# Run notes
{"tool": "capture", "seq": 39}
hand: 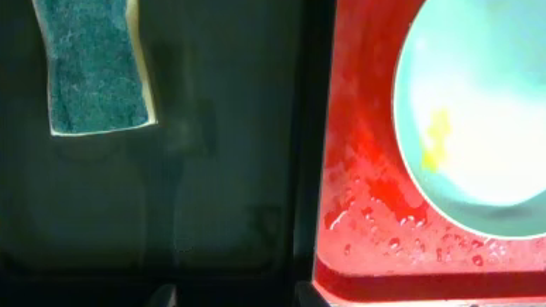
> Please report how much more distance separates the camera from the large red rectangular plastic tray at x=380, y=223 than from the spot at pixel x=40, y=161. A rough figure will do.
2 inches
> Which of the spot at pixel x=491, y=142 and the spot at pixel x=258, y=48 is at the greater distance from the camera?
The spot at pixel x=491, y=142
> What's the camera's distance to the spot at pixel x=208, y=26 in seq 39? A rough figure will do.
10 inches
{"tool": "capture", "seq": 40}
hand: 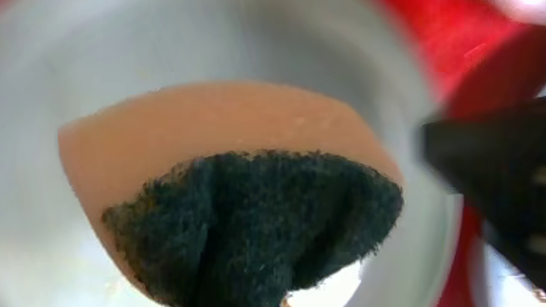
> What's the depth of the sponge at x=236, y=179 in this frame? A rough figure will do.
3 inches
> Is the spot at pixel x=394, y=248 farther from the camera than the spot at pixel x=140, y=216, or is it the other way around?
The spot at pixel x=394, y=248
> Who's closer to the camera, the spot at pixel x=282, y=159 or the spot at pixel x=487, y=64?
The spot at pixel x=282, y=159
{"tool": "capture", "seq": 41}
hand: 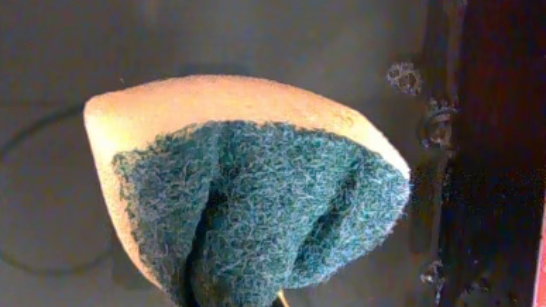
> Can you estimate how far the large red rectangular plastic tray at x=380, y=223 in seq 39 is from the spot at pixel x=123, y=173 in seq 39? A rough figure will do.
7 inches
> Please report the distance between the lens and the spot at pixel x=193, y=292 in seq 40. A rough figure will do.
3 inches
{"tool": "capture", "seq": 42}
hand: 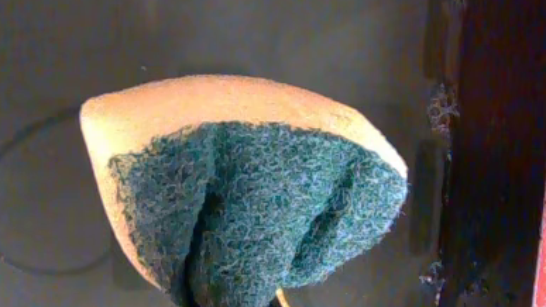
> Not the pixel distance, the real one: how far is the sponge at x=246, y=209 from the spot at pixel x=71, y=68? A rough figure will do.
3 inches
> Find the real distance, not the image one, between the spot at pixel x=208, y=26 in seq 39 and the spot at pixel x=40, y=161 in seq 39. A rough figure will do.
5 inches
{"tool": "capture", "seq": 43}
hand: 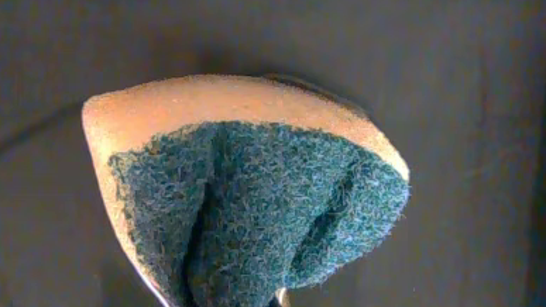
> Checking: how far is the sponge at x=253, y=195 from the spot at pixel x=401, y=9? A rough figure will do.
2 inches
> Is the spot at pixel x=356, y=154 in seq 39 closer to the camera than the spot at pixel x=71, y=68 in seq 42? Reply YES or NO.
NO
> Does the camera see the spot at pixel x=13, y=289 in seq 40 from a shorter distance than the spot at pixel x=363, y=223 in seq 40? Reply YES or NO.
NO
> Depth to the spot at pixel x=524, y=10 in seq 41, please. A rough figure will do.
5 inches
